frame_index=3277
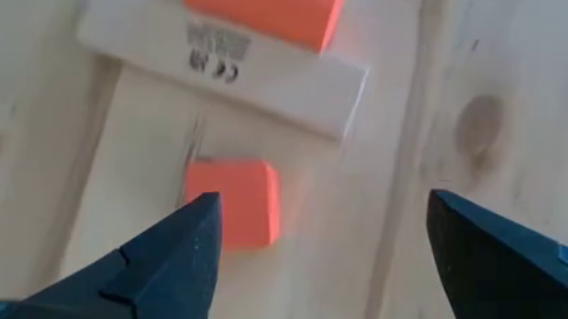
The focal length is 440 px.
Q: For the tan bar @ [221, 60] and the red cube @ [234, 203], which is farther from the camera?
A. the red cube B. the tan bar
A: B.
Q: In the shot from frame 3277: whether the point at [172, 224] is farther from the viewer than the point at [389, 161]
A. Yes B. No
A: B.
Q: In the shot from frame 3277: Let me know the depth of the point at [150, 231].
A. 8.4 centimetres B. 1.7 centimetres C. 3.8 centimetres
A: A.
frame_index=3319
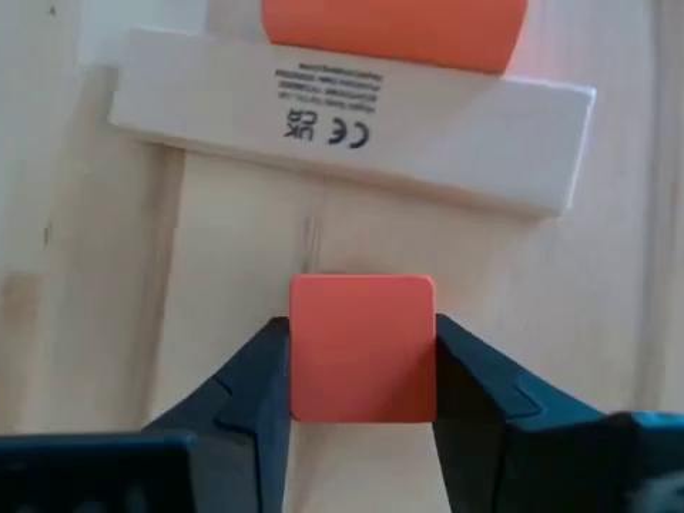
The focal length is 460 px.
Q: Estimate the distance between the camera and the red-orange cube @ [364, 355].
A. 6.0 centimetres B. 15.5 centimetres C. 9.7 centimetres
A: C.
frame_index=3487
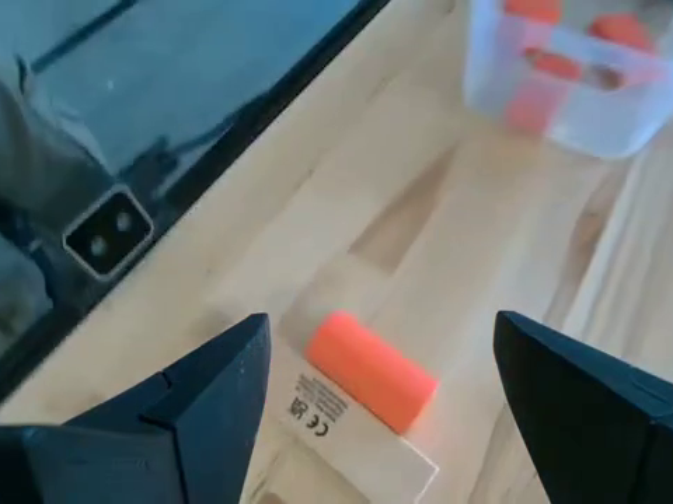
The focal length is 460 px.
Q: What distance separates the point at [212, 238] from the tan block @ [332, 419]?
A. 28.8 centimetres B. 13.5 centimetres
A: B.
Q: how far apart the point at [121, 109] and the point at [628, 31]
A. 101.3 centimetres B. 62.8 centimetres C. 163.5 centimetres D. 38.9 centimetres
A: D.
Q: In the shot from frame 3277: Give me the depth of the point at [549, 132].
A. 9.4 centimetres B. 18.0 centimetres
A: B.
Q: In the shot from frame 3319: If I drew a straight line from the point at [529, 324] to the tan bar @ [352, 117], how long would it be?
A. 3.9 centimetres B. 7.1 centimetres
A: B.
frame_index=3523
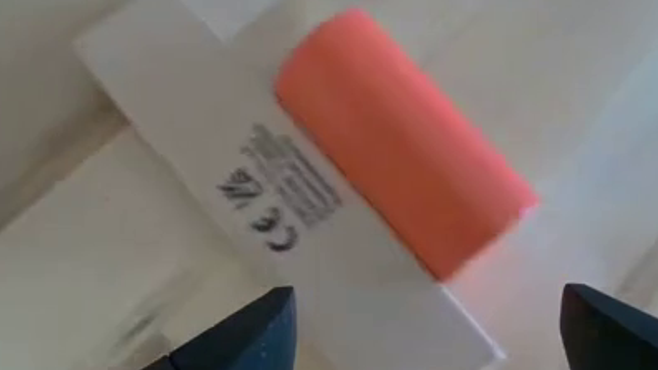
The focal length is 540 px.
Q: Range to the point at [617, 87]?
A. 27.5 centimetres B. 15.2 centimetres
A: B.
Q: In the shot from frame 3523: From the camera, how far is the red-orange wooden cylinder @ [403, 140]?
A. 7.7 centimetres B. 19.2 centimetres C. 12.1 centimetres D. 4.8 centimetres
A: C.
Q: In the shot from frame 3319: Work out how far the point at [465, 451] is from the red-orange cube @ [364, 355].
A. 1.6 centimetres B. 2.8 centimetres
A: B.
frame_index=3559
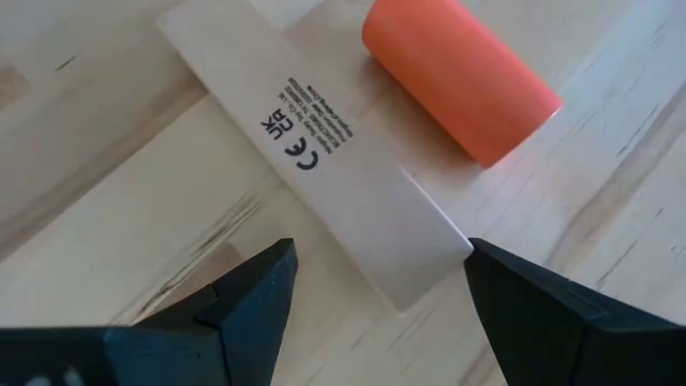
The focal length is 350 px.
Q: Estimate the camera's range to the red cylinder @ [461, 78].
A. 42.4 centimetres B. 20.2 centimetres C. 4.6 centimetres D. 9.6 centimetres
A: D.
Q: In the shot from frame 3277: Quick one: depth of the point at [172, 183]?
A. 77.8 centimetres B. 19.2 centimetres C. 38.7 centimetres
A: B.
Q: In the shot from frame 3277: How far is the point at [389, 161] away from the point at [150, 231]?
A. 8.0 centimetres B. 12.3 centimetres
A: B.
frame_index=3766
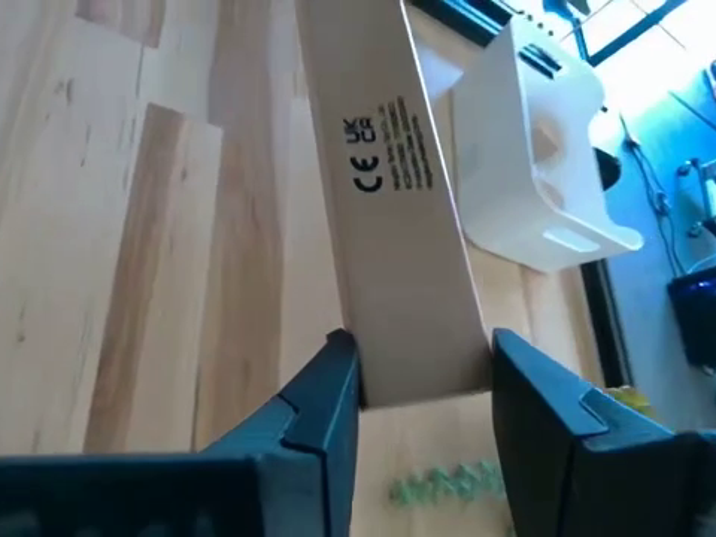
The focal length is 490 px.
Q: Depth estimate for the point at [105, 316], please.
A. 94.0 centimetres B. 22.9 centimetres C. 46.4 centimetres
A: B.
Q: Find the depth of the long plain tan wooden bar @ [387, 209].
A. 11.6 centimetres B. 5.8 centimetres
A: A.
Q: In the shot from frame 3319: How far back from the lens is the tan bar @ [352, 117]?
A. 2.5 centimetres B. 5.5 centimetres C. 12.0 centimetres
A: C.
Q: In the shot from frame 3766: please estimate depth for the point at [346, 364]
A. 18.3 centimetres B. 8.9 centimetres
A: B.
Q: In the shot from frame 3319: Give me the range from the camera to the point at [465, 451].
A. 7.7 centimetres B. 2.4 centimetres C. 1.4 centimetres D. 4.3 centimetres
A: A.
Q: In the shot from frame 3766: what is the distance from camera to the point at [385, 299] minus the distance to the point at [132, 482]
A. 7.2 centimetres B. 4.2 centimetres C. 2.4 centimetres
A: A.
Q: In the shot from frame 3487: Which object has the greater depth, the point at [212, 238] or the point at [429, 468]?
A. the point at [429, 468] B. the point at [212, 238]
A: B.
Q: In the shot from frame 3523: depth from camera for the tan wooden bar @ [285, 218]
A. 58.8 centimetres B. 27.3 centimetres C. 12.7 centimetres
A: C.
